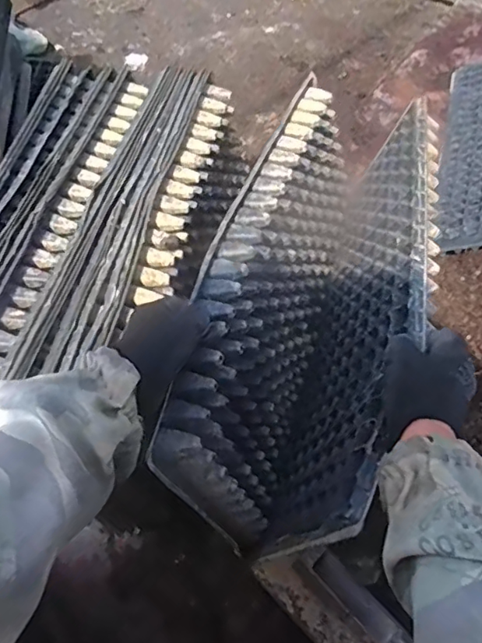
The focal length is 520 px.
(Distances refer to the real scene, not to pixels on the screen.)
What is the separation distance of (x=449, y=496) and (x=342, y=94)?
1023 mm

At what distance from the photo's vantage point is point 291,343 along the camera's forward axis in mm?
632

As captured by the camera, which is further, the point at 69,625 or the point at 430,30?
the point at 430,30

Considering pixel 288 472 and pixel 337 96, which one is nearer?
pixel 288 472

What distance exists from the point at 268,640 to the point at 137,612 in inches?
6.10

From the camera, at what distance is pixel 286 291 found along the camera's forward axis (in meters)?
0.602

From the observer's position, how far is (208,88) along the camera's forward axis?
68.2 cm

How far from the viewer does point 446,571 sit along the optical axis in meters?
0.287

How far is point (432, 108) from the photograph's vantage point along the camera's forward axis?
1104 mm

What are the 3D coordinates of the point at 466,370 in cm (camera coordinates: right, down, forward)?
(17.2, 3.7, 40.1)

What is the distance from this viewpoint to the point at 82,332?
1.582ft

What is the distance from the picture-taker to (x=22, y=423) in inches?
13.30

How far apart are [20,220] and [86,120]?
183 mm

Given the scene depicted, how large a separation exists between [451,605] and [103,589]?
47.5 cm

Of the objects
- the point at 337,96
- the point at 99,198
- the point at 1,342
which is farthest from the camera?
the point at 337,96

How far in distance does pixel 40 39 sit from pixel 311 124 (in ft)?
2.973

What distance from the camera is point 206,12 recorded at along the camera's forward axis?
132.1 centimetres

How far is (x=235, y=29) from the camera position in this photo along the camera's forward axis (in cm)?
128.4

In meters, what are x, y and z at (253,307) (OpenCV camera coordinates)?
(0.012, -0.013, 0.513)

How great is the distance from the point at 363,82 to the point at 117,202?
32.58 inches

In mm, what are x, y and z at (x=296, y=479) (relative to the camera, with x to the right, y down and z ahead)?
(55, 159, 528)

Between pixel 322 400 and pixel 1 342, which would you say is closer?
pixel 1 342

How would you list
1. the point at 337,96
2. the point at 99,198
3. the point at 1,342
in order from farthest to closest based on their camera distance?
1. the point at 337,96
2. the point at 99,198
3. the point at 1,342
